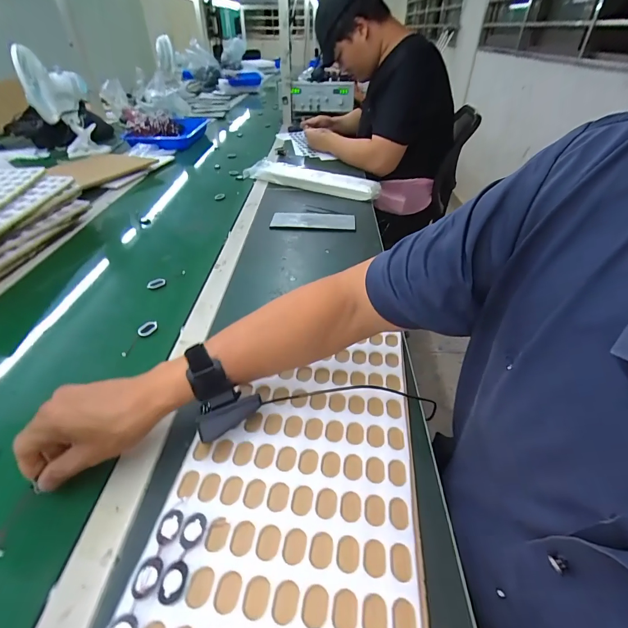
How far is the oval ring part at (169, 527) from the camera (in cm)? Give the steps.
Endpoints: (176, 509), (161, 545)
Real span ≈ 3.5 cm
Span in pixels = √((176 − 161)² + (545 − 509)²) = 39 px
Focal length ≈ 350 px
Depth = focal length × real span ÷ span in pixels = 350 × 3.5 ÷ 39 = 31.4 cm
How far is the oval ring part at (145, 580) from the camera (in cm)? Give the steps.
Endpoints: (155, 556), (138, 599)
Real span ≈ 3.7 cm
Span in pixels = √((155 − 138)² + (599 − 556)²) = 46 px
Depth = focal length × real span ÷ span in pixels = 350 × 3.7 ÷ 46 = 28.2 cm
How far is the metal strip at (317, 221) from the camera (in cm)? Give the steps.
Endpoints: (271, 220), (355, 222)
Real span ≈ 20.2 cm
Span in pixels = √((355 − 271)² + (222 − 220)²) = 84 px
Depth = focal length × real span ÷ span in pixels = 350 × 20.2 ÷ 84 = 84.2 cm
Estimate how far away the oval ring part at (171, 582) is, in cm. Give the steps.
Endpoints: (181, 560), (165, 605)
Real span ≈ 3.9 cm
Span in pixels = √((181 − 165)² + (605 − 560)²) = 48 px
Depth = focal length × real span ÷ span in pixels = 350 × 3.9 ÷ 48 = 28.4 cm
